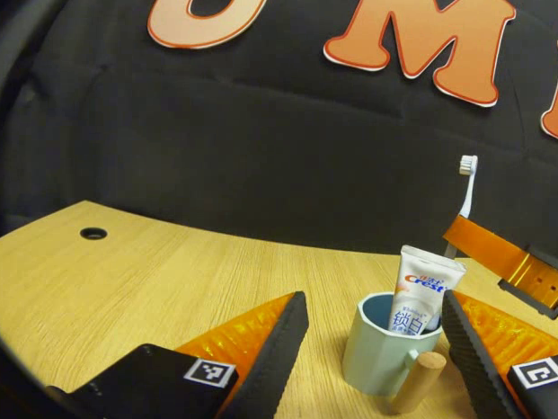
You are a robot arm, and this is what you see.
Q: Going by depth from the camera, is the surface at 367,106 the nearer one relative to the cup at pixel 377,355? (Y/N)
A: N
